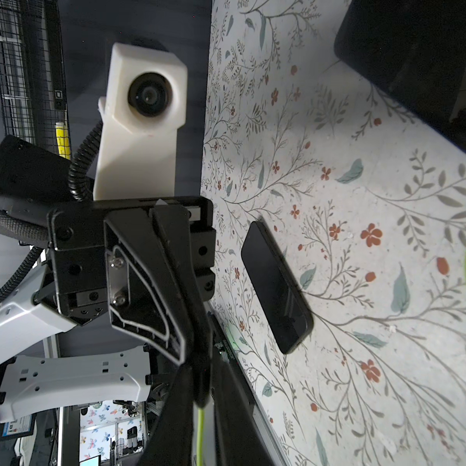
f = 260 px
hmm, the black phone at (286,309)... left of my hand or right? Right.
How far is the black phone at (286,309) beyond where the jaws currently end, along the gripper axis? (in cm) No need to be exact. 16 centimetres.
